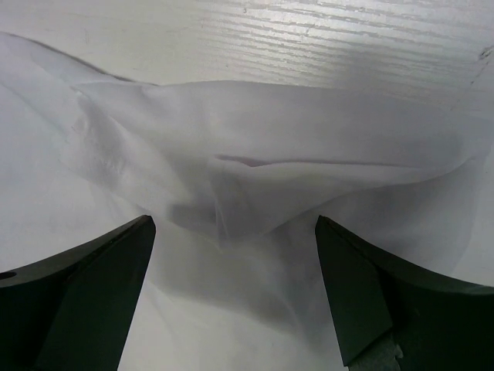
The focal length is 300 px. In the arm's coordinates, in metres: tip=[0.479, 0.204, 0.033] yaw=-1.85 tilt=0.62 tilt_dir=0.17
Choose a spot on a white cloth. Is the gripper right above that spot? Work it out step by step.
White cloth: at (235, 165)
Going straight down, the gripper lands at: (244, 211)
Offset right in the picture ≈ -0.005 m
Offset up in the picture ≈ 0.025 m
Picture right, in the arm's axes = (cos(yaw), sin(yaw)) = (cos(-1.85), sin(-1.85)) = (-0.276, -0.961)
Picture up, in the arm's axes = (-sin(yaw), cos(yaw)) = (0.961, -0.276)
Move = offset right × picture right + offset up × picture up = -0.005 × (-0.276, -0.961) + 0.025 × (0.961, -0.276) = (0.025, -0.002) m
Goal = tip + move = (0.479, 0.204) + (0.025, -0.002) = (0.504, 0.202) m
Distance to move = √(0.025² + (-0.002)²) = 0.025 m
Lined up (within 0.02 m)? 0.025 ≥ 0.02, so no
